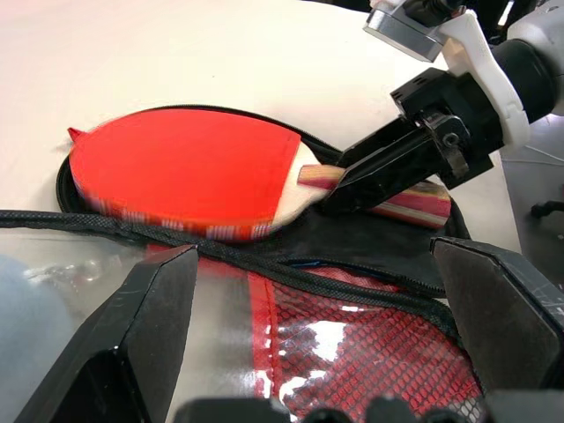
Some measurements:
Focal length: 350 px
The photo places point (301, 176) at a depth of 21.3 centimetres.
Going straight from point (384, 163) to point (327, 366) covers 10.5 centimetres.
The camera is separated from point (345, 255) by 19.3 centimetres.
